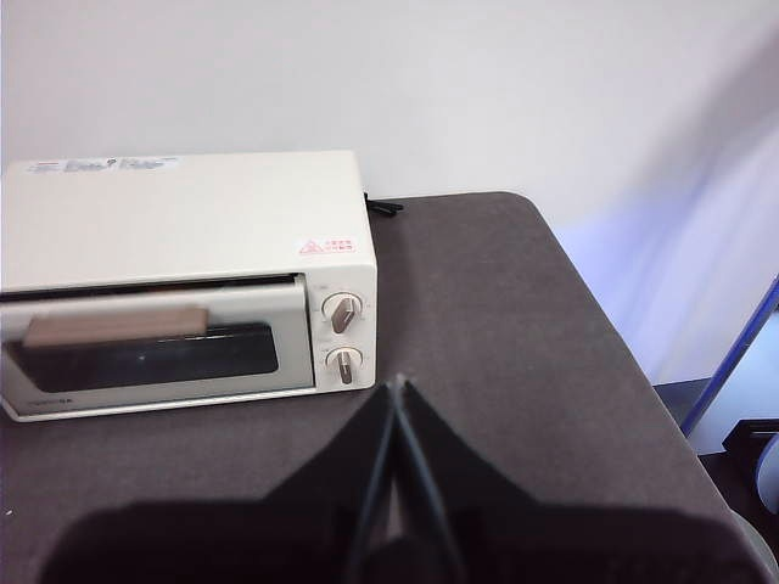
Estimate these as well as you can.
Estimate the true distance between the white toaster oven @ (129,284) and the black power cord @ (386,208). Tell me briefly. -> The white toaster oven @ (129,284) and the black power cord @ (386,208) are 0.504 meters apart.
